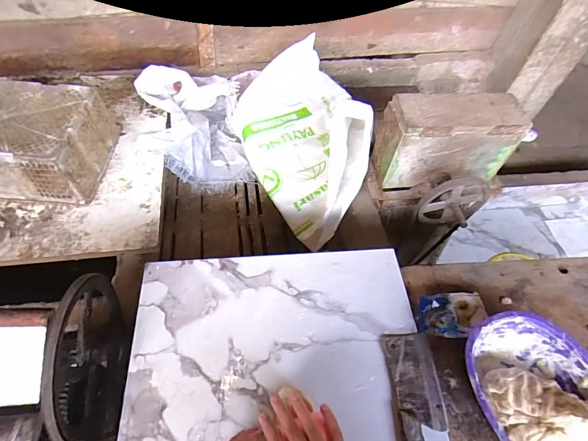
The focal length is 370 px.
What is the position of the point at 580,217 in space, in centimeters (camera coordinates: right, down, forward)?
(153.3, -1.8, 195.5)

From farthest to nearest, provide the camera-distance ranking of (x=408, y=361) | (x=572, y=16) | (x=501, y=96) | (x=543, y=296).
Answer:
(x=572, y=16) → (x=501, y=96) → (x=543, y=296) → (x=408, y=361)

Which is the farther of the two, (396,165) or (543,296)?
(396,165)

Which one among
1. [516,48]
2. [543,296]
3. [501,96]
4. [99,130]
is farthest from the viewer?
[516,48]

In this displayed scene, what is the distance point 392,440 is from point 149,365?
40.1cm

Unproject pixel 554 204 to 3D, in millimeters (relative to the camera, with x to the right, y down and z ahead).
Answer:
(1388, -83, 1949)

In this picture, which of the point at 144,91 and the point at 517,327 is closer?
the point at 517,327

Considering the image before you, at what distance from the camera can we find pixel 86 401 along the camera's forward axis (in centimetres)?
60.1

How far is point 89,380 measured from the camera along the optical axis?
1.993ft

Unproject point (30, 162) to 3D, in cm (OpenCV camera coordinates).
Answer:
(-66.7, -14.7, 92.6)

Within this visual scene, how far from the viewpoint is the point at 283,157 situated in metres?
1.210

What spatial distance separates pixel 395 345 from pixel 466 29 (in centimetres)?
158.2

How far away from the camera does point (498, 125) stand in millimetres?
929

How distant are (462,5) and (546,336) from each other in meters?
1.419

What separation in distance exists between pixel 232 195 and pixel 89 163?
1.489 feet

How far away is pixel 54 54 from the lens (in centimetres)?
134.5

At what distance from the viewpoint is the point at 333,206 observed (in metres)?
1.047

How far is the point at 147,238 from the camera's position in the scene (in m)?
0.979

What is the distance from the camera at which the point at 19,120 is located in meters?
1.013

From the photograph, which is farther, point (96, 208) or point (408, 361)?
point (96, 208)

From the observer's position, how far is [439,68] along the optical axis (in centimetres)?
169.3

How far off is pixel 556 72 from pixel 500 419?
1.640 metres

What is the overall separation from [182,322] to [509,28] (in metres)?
1.848
